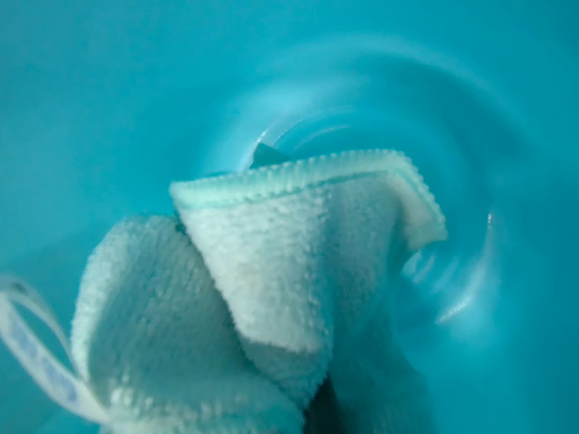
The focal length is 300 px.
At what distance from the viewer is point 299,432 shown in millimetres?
71

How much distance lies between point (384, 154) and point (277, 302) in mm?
48

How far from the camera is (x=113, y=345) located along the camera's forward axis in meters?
0.067

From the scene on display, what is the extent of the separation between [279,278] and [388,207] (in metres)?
0.037

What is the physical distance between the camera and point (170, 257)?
3.10 inches

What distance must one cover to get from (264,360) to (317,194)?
0.137 feet

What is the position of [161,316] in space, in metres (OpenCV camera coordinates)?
(-0.031, 0.022, 0.073)

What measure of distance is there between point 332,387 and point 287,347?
1.5 cm

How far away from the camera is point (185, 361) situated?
0.074 m

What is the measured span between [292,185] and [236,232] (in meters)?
0.018

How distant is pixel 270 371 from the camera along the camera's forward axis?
0.253ft

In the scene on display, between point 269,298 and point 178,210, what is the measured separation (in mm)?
31

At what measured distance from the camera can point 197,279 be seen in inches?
3.18

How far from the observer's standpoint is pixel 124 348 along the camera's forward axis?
0.221 ft

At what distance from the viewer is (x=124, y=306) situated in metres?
0.070

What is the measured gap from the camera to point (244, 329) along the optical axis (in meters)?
0.078

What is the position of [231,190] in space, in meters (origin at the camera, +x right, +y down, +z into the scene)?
(-0.014, -0.006, 0.074)

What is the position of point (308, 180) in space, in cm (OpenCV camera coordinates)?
(0.5, -0.9, 7.5)
